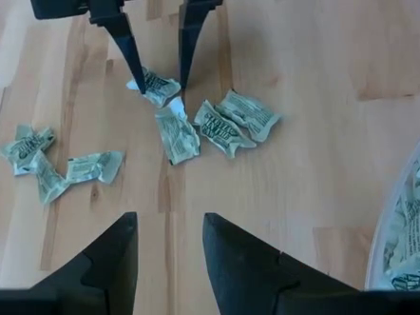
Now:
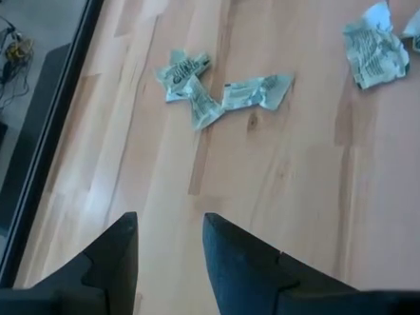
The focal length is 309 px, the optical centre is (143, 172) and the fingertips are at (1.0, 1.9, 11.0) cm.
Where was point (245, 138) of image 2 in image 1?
[88, 209]
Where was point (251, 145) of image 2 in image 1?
[94, 216]
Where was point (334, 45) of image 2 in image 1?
[152, 127]
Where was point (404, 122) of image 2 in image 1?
[202, 191]
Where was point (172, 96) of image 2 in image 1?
[19, 171]
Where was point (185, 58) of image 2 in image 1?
[31, 134]
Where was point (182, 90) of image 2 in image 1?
[29, 165]
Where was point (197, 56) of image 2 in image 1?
[42, 132]
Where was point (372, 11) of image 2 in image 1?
[173, 103]
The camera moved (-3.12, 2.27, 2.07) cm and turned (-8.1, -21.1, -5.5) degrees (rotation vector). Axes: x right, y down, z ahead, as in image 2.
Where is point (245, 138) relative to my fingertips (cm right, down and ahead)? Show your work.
Same point in image 1: (88, 209)
Lens distortion: small
With the camera's turn undone = (88, 209) rotated by (8.1, 21.1, 5.5) degrees = (202, 165)
Parallax in x = 202 - 245 = -43 px
Pixels from centre = 202 - 143 = 59 px
Depth = (focal length * move right - pixels from centre * move ahead) / parallax = (309 * (-3.12) - 59 * 2.07) / (-43) = (-964.08 - 122.13) / (-43) = -1086.21 / (-43) = 25.3 cm
Right of the camera = (x - centre x) * depth / focal length = (245 - 143) * 25.3 / 309 = 8.4 cm
Down from the camera = (y - centre y) * depth / focal length = (138 - 172) * 25.3 / 309 = -2.8 cm
From the fingertips = (right, down, depth) - fingertips = (8.4, -2.8, 25.3) - (1.0, 1.9, 11.0) = (7.4, -4.7, 14.3) cm
Would the fingertips close on that exact spot? no
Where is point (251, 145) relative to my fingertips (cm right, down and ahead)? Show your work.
Same point in image 1: (94, 216)
Lens distortion: small
With the camera's turn undone = (94, 216) rotated by (8.1, 21.1, 5.5) degrees = (207, 172)
Parallax in x = 207 - 251 = -44 px
Pixels from centre = 207 - 143 = 64 px
Depth = (focal length * move right - pixels from centre * move ahead) / parallax = (309 * (-3.12) - 64 * 2.07) / (-44) = (-964.08 - 132.48) / (-44) = -1096.56 / (-44) = 24.9 cm
Right of the camera = (x - centre x) * depth / focal length = (251 - 143) * 24.9 / 309 = 8.7 cm
Down from the camera = (y - centre y) * depth / focal length = (145 - 172) * 24.9 / 309 = -2.2 cm
From the fingertips = (right, down, depth) - fingertips = (8.7, -2.2, 24.9) - (1.0, 1.9, 11.0) = (7.7, -4.1, 13.9) cm
Would the fingertips close on that exact spot? no
